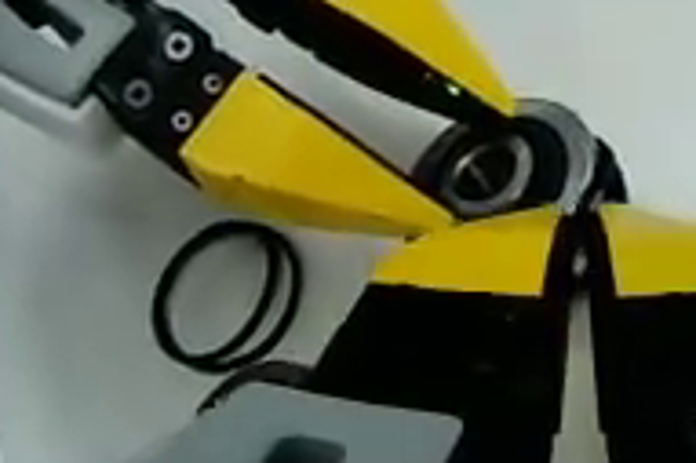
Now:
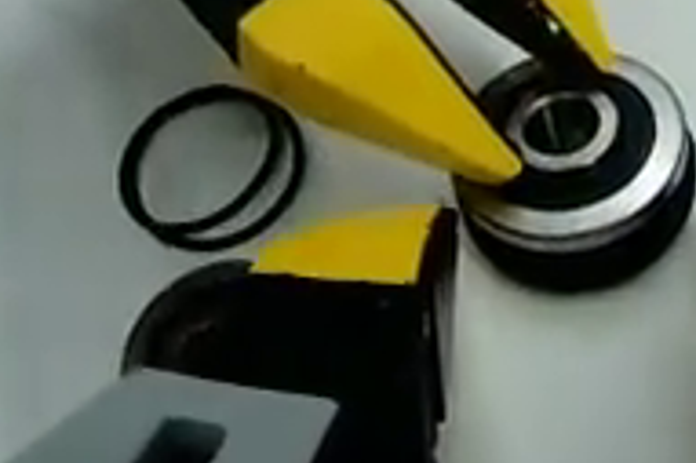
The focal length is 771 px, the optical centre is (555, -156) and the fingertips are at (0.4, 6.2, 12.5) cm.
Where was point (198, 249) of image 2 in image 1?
[230, 369]
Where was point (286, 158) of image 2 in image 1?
[284, 269]
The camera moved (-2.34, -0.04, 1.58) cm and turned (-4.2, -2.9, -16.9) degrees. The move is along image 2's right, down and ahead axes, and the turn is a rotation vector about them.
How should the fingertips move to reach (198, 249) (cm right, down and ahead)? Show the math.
Match in image 1: (230, 369)
Lens distortion: too large to triangulate
Estimated depth: about 13.1 cm
Right of the camera: about -7.4 cm
Down from the camera: about 8.4 cm
Offset = (right, down, depth) - fingertips = (-7.4, 8.4, 13.1) - (0.4, 6.2, 12.5) = (-7.8, 2.2, 0.6) cm
Between the fingers? no
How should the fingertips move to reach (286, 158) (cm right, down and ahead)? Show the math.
Match in image 1: (284, 269)
Lens distortion: too large to triangulate
Estimated depth: about 15.2 cm
Right of the camera: about -5.9 cm
Down from the camera: about 6.9 cm
Offset = (right, down, depth) - fingertips = (-5.9, 6.9, 15.2) - (0.4, 6.2, 12.5) = (-6.3, 0.7, 2.7) cm
Between the fingers? no
